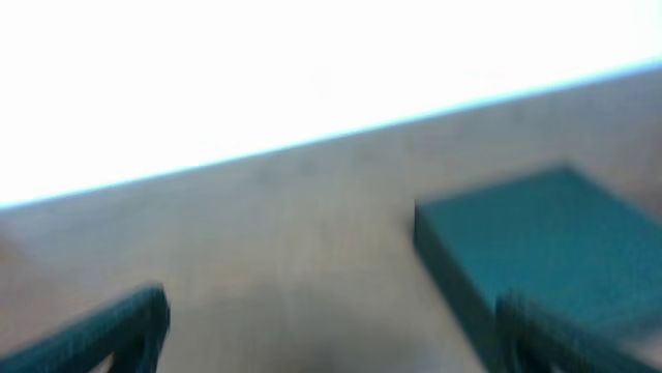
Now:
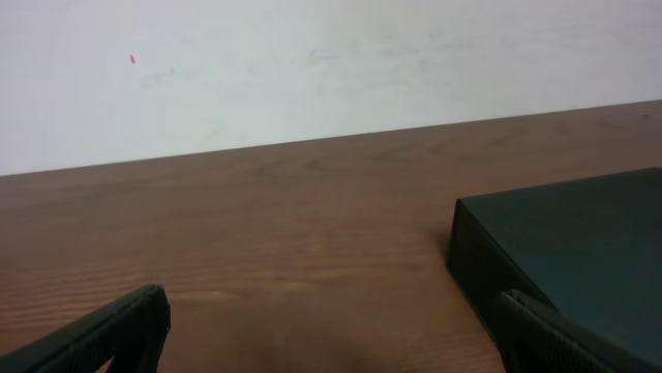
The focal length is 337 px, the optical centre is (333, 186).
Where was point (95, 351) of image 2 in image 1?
on the gripper
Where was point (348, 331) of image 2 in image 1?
[339, 301]
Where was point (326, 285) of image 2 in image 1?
[321, 268]
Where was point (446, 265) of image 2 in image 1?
[411, 245]
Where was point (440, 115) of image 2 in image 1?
[410, 107]
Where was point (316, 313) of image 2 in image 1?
[315, 290]
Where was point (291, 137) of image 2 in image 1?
[281, 138]
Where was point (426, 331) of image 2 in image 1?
[395, 296]
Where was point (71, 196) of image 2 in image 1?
[100, 209]
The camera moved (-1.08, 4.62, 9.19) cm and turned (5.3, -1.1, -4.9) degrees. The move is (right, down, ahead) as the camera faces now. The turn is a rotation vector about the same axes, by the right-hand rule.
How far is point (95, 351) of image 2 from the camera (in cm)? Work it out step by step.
Match in image 1: it moves with the camera, so can't triangulate
Estimated depth ≈ 6.8 cm
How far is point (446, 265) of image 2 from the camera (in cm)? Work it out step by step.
Match in image 1: (411, 245)
Lens distortion: small
Without the rotation = (411, 245) rotated by (-5.3, 1.1, 4.9) degrees = (413, 285)
Shift in x = 413 − 446 = -33 px
Pixels from centre = 413 − 333 = 80 px
Depth = (focal length × move right − pixels from centre × move ahead) / shift = (337 × (-1.08) − 80 × 9.19) / (-33) = (-363.96 − 735.2) / (-33) = -1099.16 / (-33) = 33.3 cm
